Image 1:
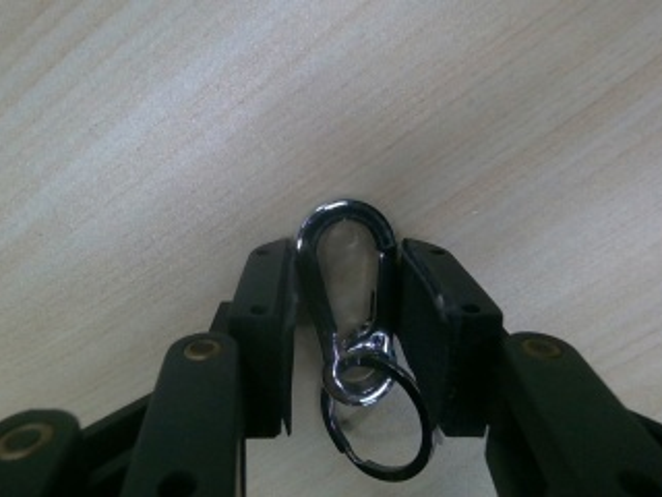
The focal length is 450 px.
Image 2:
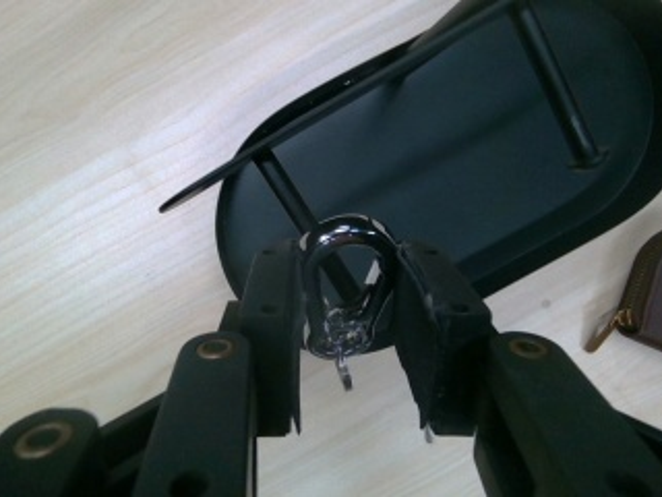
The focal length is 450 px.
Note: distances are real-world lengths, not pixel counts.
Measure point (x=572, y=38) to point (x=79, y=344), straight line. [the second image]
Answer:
Roughly 36.2 cm in a straight line.
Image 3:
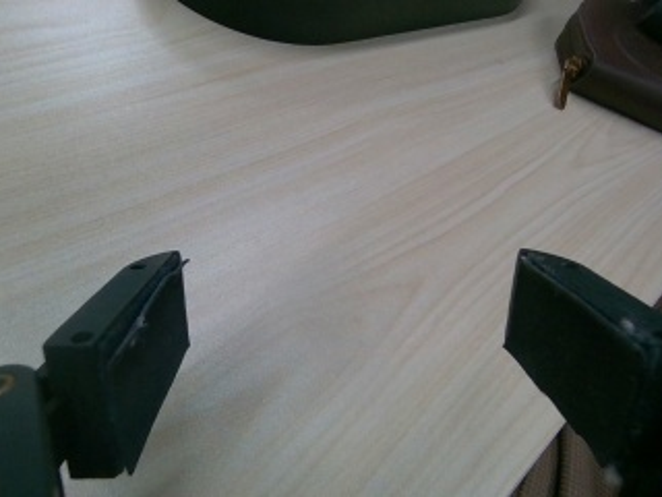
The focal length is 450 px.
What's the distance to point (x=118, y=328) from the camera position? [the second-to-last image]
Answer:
Depth: 27.4 cm.
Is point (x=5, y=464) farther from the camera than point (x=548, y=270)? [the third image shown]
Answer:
nope
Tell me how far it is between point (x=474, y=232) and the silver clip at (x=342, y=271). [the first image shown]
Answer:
Around 3.6 cm, point to point.
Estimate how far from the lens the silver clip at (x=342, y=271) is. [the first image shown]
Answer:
Estimated at 9.3 cm.
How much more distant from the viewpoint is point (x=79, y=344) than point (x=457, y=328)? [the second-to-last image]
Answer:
That's about 19.7 cm.
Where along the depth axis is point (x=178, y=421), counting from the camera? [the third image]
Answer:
Somewhere near 12.1 cm.
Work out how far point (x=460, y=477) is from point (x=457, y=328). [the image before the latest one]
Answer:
Close to 28.8 cm.
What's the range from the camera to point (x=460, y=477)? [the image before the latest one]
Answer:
Its depth is about 31.5 cm.
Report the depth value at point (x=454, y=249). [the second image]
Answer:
I'd say 29.4 cm.
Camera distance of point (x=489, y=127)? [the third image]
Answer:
Estimated at 24.1 cm.
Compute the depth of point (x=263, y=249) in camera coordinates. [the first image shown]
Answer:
Roughly 10.1 cm from the viewpoint.
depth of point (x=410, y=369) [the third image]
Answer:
15.3 cm, roughly.
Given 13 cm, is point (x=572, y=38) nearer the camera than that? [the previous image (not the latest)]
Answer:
nope
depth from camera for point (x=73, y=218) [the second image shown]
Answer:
The camera is 26.2 cm from point (x=73, y=218).
